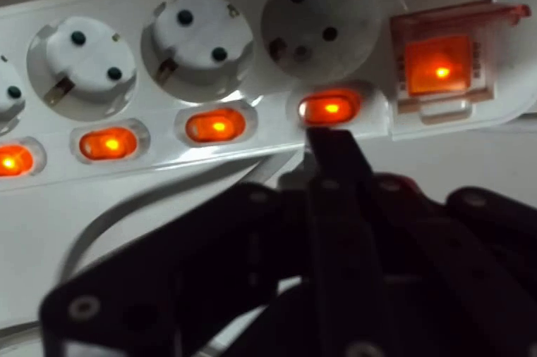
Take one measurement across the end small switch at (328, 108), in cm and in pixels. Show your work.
True size ≈ 2.3 cm
Edges: (300, 115), (362, 100)
Size in pixels = √((362 − 300)² + (115 − 100)²) = 64 px
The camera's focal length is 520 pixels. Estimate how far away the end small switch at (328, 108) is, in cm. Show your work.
Depth = focal length × true size ÷ size in pixels = 520 × 2.3 ÷ 64 = 18.7 cm
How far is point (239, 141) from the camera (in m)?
0.195
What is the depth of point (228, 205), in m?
0.117
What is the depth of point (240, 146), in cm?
19.6
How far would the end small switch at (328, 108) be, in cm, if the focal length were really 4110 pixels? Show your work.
Depth = focal length × true size ÷ size in pixels = 4110 × 2.3 ÷ 64 = 147.7 cm
